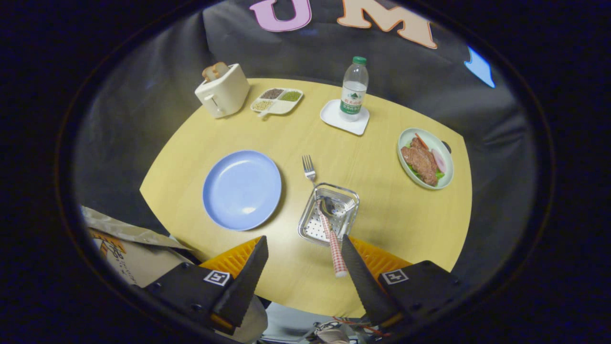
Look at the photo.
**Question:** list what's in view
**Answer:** A table with a toaster, a sectioned dish, a bottle on a white coaster, two plates, a fork, a metal tray and a utensil with a patterned handle, plus large letters behind it and the gripper jaws in front.

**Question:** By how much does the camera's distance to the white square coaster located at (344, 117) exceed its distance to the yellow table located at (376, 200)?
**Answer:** Estimated 9.0 centimetres.

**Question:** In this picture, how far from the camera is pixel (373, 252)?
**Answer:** 10.4 centimetres, roughly.

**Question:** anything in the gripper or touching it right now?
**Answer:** possibly a utensil with a patterned handle

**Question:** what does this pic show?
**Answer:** A fisheye view of a gripper reaching over a light wood table set with food, dishes, a bottle and utensils.

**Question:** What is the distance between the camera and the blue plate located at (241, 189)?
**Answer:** The blue plate located at (241, 189) sits about 35.5 centimetres away.

